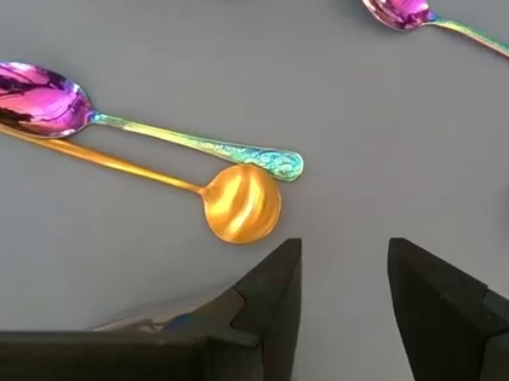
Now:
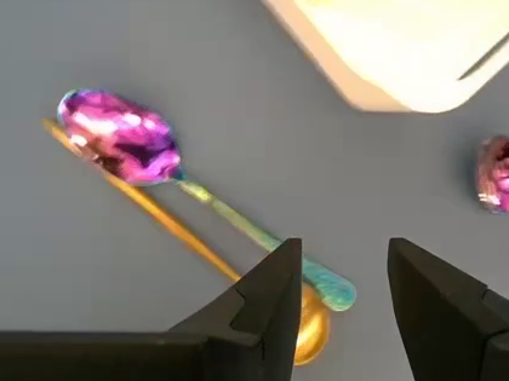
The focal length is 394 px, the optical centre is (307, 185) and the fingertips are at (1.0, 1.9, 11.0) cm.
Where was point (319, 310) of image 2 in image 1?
[267, 182]
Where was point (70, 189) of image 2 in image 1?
[7, 163]
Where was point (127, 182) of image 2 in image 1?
[50, 137]
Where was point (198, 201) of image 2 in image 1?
[123, 131]
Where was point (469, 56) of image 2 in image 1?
out of view
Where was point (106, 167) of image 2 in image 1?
[25, 131]
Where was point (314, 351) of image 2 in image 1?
[266, 219]
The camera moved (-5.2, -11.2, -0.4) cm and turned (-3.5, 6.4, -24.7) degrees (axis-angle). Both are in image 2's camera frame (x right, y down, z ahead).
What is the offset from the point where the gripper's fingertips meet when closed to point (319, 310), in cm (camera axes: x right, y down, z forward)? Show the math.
Match in image 1: (267, 182)
Lens distortion: small
Corrected for the turn = (267, 182) rotated by (3.5, -6.4, 24.7) degrees = (233, 132)
Parallax in y = 132 - 310 = -178 px
Pixels from centre = 132 - 185 = -53 px
Depth = (focal length * move down - pixels from centre * move ahead) / parallax = (394 * (-11.2) - (-53) * (-0.4)) / (-178) = (-4412.8 - 21.2) / (-178) = -4434 / (-178) = 24.9 cm
Right of the camera = (x - centre x) * depth / focal length = (319 - 307) * 24.9 / 394 = 0.8 cm
Down from the camera = (y - centre y) * depth / focal length = (310 - 185) * 24.9 / 394 = 7.9 cm
Offset = (right, down, depth) - fingertips = (0.8, 7.9, 24.9) - (1.0, 1.9, 11.0) = (-0.2, 6.0, 13.9) cm
If I closed now, would that point be between the fingertips? no
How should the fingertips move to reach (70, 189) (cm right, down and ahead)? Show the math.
Match in image 1: (7, 163)
Lens distortion: small
Corrected for the turn = (7, 163) rotated by (3.5, -6.4, 24.7) degrees = (-26, -12)
Parallax in y = -12 - 189 = -201 px
Pixels from centre = -12 - 185 = -197 px
Depth = (focal length * move down - pixels from centre * move ahead) / parallax = (394 * (-11.2) - (-197) * (-0.4)) / (-201) = (-4412.8 - 78.8) / (-201) = -4491.6 / (-201) = 22.3 cm
Right of the camera = (x - centre x) * depth / focal length = (70 - 307) * 22.3 / 394 = -13.4 cm
Down from the camera = (y - centre y) * depth / focal length = (189 - 185) * 22.3 / 394 = 0.2 cm
Offset = (right, down, depth) - fingertips = (-13.4, 0.2, 22.3) - (1.0, 1.9, 11.0) = (-14.4, -1.7, 11.3) cm
If I closed now, would that point be between the fingertips? no
